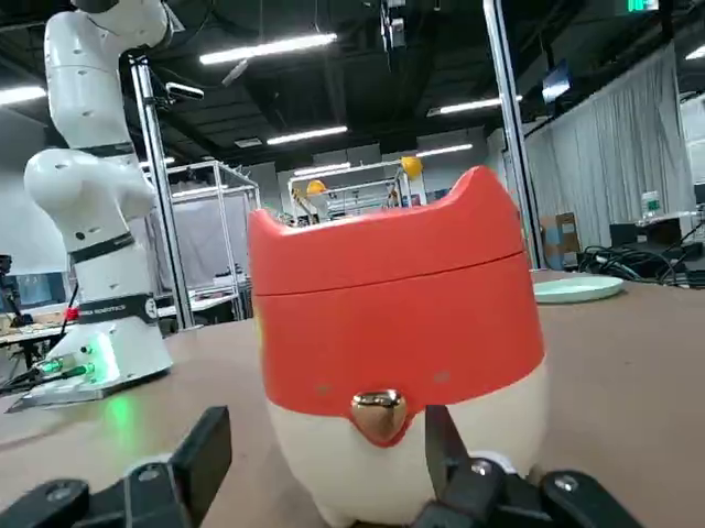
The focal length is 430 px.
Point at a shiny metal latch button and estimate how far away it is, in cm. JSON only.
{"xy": [379, 414], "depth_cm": 19.1}
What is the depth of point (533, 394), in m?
0.219
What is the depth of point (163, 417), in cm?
51.3
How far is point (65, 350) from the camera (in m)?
0.670
